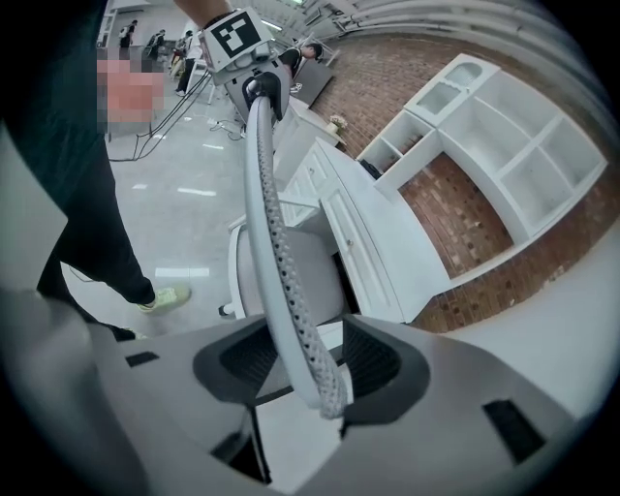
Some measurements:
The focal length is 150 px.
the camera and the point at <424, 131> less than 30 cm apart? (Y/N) N
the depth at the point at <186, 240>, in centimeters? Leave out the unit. 76.8
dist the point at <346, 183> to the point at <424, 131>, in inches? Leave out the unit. 30.0
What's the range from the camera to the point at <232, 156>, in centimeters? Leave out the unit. 138.9
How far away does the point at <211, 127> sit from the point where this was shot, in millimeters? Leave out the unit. 1434
